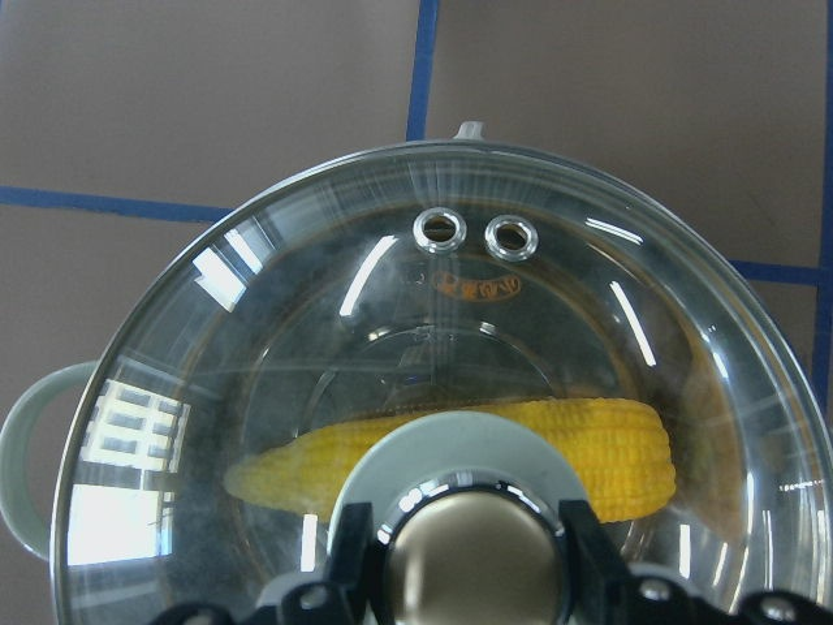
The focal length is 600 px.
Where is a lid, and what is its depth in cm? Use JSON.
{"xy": [452, 274], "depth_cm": 22.0}
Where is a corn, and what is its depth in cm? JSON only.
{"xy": [612, 439], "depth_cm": 23.2}
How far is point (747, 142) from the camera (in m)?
0.342
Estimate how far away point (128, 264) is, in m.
0.326
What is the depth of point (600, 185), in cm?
19.8
